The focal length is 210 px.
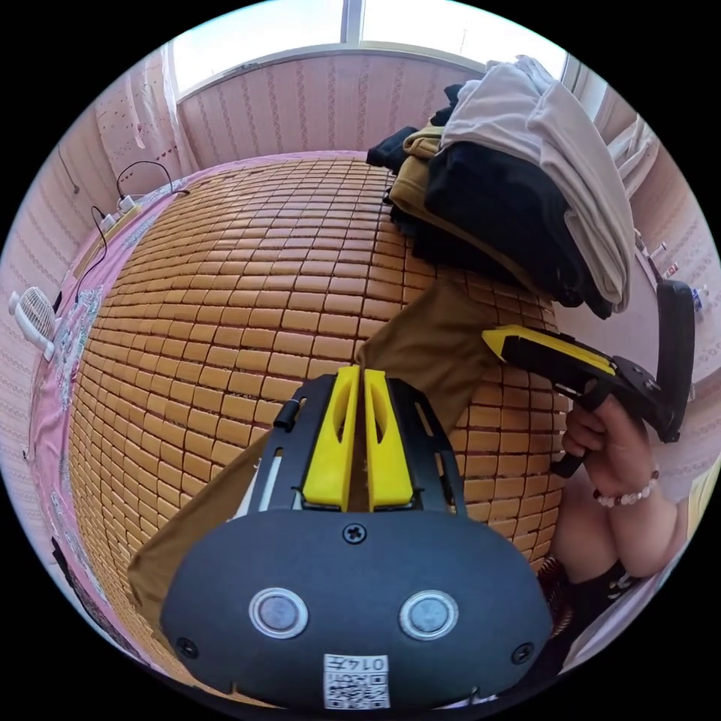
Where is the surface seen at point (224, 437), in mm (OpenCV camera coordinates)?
(-119, 59, 154)

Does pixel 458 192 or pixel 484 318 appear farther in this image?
pixel 484 318

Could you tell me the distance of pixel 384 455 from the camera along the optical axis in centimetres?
7.4

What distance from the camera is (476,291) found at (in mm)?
207

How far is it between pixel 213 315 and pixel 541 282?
344 mm

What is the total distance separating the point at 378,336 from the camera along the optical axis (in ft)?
0.587

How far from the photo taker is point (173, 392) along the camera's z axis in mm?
162

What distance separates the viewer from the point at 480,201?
0.379ft

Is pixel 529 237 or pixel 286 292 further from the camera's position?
pixel 286 292

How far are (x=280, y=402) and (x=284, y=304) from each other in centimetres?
9.4

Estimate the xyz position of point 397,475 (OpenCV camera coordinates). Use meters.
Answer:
(0.012, 0.036, 0.067)

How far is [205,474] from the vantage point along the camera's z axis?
0.143m

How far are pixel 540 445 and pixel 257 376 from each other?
0.914ft

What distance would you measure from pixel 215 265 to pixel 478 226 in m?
0.290

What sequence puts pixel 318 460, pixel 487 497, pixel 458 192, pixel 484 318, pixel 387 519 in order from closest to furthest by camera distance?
pixel 387 519
pixel 318 460
pixel 458 192
pixel 487 497
pixel 484 318

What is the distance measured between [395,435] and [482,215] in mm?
174

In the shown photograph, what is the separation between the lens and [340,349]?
18.1 cm

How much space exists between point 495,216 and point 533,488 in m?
0.246

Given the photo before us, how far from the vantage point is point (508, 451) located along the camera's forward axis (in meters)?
0.159

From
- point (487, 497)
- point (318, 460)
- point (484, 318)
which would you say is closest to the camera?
point (318, 460)

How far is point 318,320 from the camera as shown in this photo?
0.189 m

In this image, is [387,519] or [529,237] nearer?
[387,519]

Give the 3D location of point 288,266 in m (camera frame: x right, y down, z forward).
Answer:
(-0.082, -0.112, 0.209)
